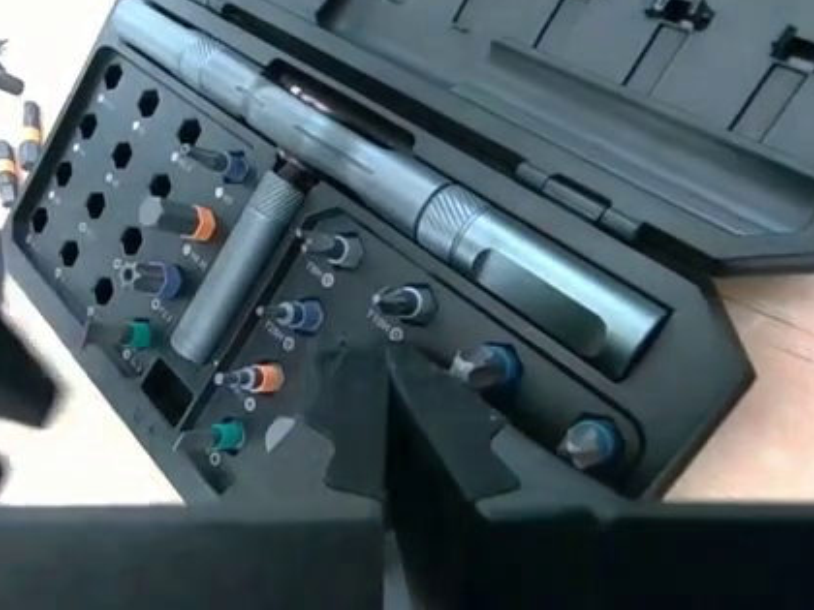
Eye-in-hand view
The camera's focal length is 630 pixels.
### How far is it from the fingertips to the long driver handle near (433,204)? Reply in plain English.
About 30 mm.

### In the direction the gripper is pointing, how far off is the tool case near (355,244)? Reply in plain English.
Around 19 mm to go.

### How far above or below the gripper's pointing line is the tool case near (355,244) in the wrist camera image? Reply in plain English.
Nudge it 17 mm up.

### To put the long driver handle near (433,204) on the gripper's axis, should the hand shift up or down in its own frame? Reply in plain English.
Go up.

